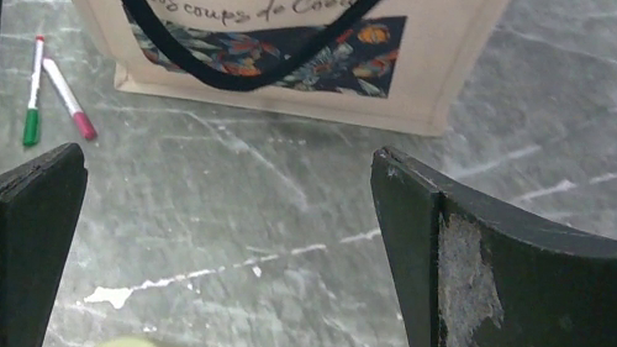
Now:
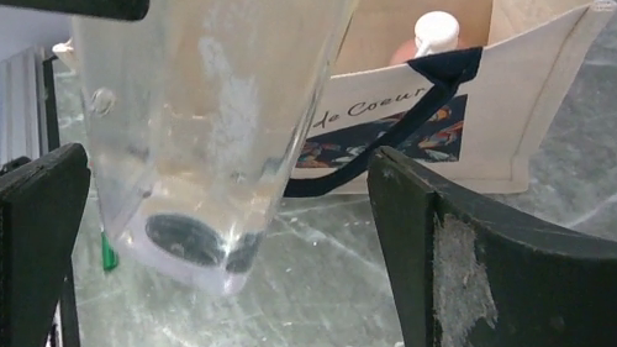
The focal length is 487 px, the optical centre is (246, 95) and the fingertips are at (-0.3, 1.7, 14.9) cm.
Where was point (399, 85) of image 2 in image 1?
out of view
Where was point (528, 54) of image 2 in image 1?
out of view
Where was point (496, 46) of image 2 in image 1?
out of view
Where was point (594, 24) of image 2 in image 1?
out of view
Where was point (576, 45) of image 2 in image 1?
out of view
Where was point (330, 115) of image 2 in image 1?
[275, 4]
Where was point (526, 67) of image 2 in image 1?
out of view
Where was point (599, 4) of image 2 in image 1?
out of view
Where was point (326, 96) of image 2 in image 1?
out of view
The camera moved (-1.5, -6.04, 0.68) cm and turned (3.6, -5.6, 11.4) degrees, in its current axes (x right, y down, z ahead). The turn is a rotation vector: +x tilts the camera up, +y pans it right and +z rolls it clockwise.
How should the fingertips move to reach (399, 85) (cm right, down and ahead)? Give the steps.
Same point in image 1: out of view, so can't triangulate
Depth by eye ≈ 28.2 cm
Right of the camera = (x - centre x) × depth / focal length = (399 - 246) × 28.2 / 487 = 8.9 cm
Down from the camera = (y - centre y) × depth / focal length = (85 - 95) × 28.2 / 487 = -0.6 cm
From the fingertips = (right, down, depth) - fingertips = (8.9, -0.6, 28.2) - (-0.3, 1.7, 14.9) = (9.2, -2.3, 13.3) cm
If I closed now, would that point be between the fingertips? no
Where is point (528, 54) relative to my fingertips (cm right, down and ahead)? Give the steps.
Same point in image 1: out of view, so can't triangulate
Depth by eye ≈ 27.8 cm
Right of the camera ≈ 16.3 cm
Down from the camera ≈ -2.3 cm
From the fingertips = (right, down, depth) - fingertips = (16.3, -2.3, 27.8) - (-0.3, 1.7, 14.9) = (16.6, -4.0, 12.9) cm
If I closed now, would that point be between the fingertips? no
